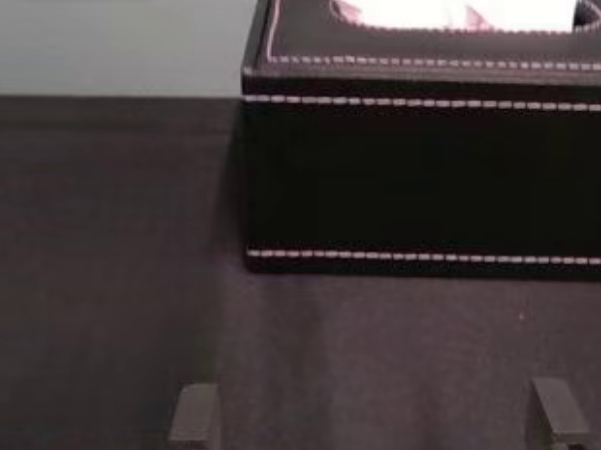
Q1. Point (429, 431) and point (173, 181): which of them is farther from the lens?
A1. I think point (173, 181).

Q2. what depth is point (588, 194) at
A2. Looks like 29.3 centimetres.

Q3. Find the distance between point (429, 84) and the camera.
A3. About 26.5 centimetres from the camera.

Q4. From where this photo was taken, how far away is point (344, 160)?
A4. Close to 28.8 centimetres.

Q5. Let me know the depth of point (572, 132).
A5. Close to 27.5 centimetres.

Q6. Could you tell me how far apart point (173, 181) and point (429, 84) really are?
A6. About 15.8 centimetres.

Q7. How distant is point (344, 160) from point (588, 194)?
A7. About 9.6 centimetres, straight-line.

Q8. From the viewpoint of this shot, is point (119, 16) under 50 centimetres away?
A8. nope

